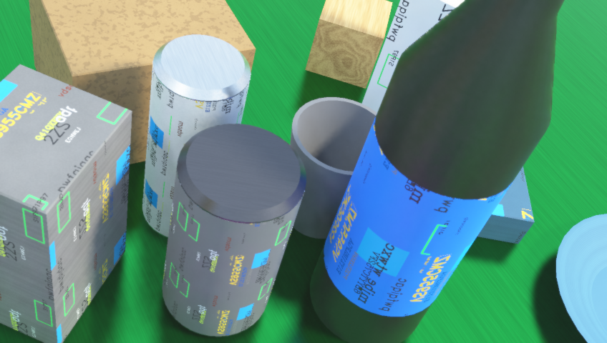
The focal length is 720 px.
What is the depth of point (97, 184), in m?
0.358
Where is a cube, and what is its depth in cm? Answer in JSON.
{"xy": [348, 39], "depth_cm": 57.9}
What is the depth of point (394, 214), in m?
0.357
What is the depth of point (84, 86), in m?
0.429
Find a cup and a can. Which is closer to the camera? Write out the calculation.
Cup: at (334, 146), depth ≈ 49.7 cm
Can: at (229, 226), depth ≈ 34.5 cm
Compare the depths: 34.5 < 49.7
Closer to the camera: can
